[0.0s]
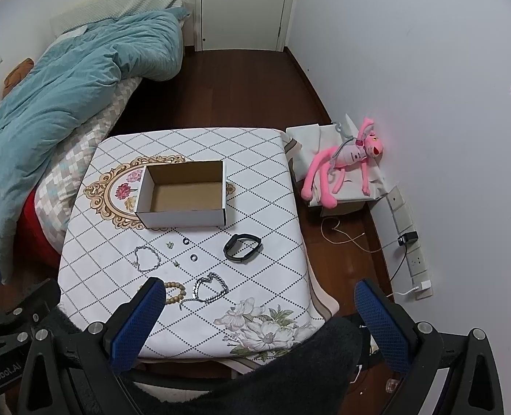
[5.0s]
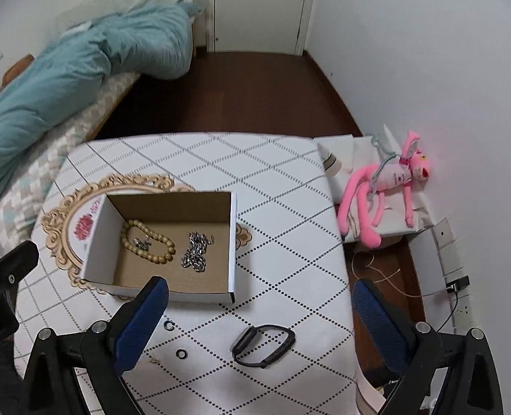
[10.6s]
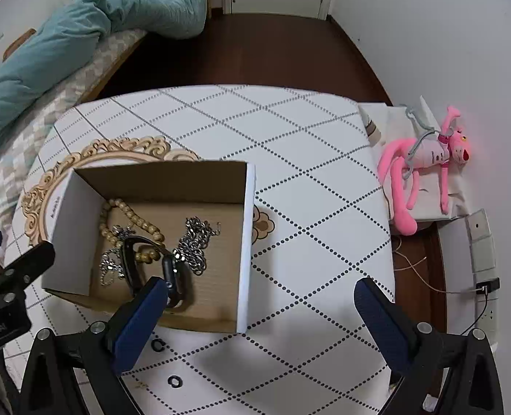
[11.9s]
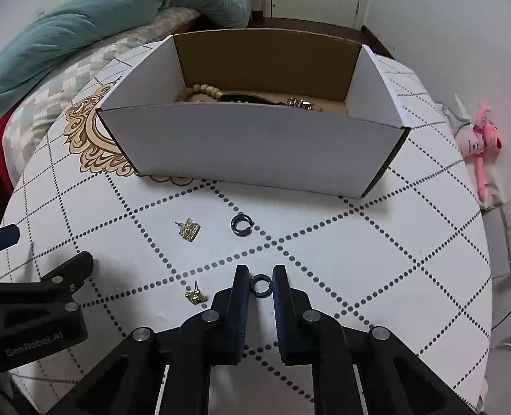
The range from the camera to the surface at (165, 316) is 0.12 meters.
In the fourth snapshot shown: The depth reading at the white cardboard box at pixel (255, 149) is 0.13 meters.
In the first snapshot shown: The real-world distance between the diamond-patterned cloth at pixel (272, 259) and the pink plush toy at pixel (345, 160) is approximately 0.64 meters.
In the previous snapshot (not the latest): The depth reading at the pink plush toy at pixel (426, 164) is 0.52 meters.
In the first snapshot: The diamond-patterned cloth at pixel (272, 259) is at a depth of 0.45 meters.
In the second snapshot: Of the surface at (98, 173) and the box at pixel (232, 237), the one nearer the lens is the box at pixel (232, 237).
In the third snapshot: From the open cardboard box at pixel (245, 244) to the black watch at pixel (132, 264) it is 0.12 meters.
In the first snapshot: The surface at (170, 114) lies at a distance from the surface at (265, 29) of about 1.45 meters.
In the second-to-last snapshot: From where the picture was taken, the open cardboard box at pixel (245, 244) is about 0.14 meters away.
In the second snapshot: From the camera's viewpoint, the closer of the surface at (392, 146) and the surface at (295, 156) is the surface at (295, 156).
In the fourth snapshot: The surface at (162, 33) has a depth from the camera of 0.46 meters.
